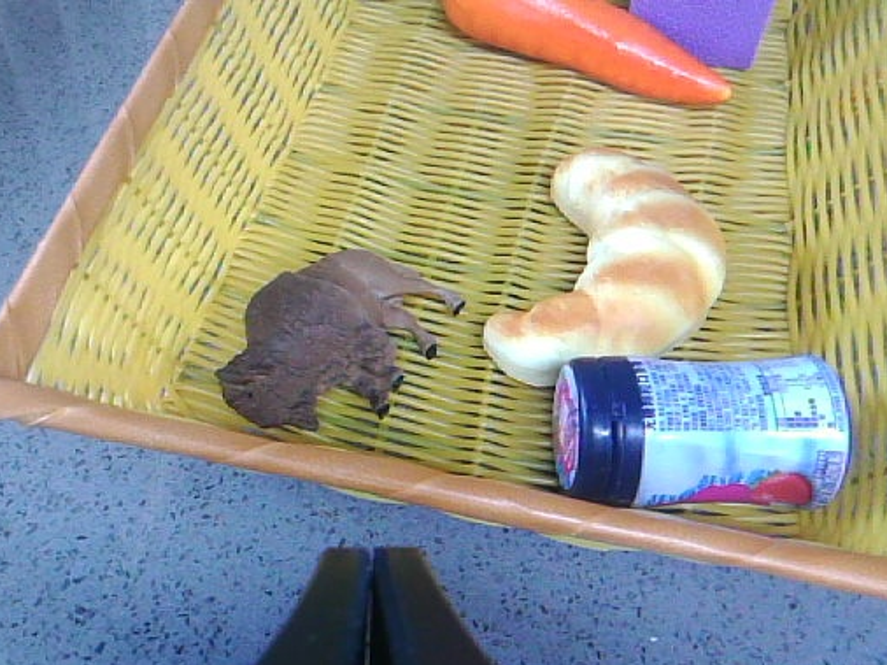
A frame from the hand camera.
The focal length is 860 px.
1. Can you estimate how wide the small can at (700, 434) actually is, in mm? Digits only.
44
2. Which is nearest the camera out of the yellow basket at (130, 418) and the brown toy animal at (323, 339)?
yellow basket
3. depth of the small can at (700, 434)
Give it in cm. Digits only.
25.5
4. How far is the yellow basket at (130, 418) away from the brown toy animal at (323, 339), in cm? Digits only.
8.3
